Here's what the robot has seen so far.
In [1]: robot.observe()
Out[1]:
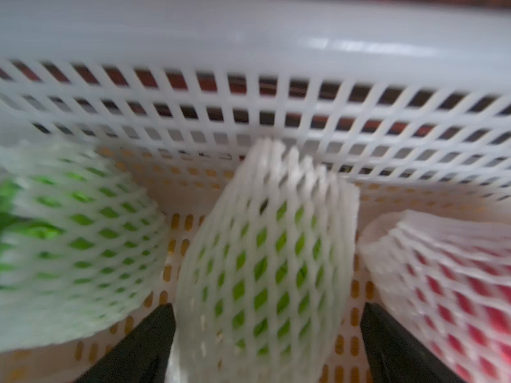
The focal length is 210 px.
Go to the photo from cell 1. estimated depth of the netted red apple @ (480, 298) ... 2.9 in.
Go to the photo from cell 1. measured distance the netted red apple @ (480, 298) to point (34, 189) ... 6.4 in.
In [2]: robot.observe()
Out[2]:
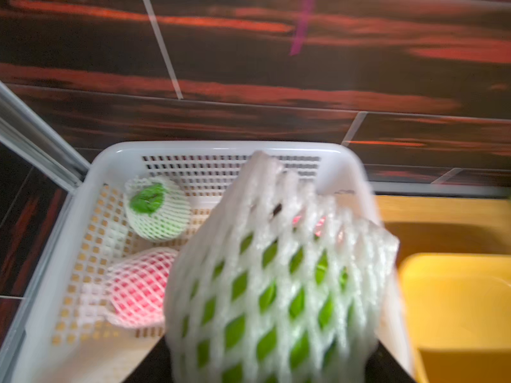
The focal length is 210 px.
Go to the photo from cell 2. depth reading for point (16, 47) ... 8.7 in.
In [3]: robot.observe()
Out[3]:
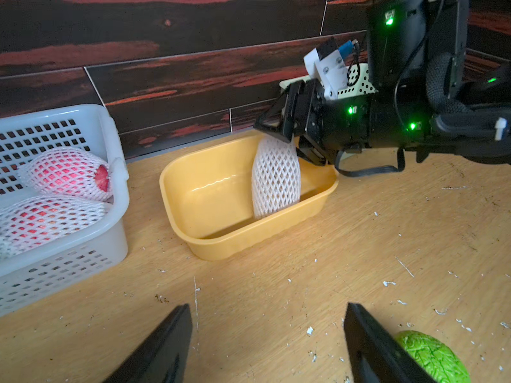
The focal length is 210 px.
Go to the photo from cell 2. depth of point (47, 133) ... 12.9 in.
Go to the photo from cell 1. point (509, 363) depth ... 2.7 in.
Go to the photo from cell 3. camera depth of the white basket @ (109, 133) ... 11.6 in.
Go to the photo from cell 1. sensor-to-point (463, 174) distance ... 3.7 in.
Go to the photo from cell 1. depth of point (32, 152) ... 3.2 in.
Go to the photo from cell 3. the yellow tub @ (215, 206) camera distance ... 13.6 in.
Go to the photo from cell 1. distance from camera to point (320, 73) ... 2.4 in.
